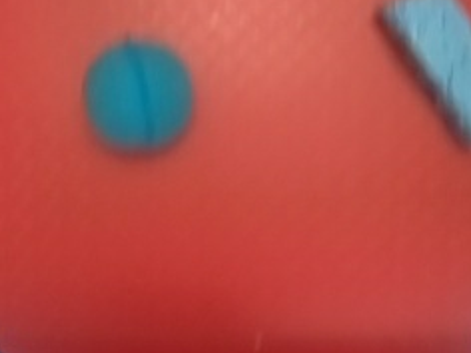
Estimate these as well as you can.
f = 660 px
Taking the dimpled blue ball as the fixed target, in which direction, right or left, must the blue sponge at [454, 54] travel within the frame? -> left
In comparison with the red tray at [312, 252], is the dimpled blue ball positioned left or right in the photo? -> left
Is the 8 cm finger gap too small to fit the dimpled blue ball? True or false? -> False
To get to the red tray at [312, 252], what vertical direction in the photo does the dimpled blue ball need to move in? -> down
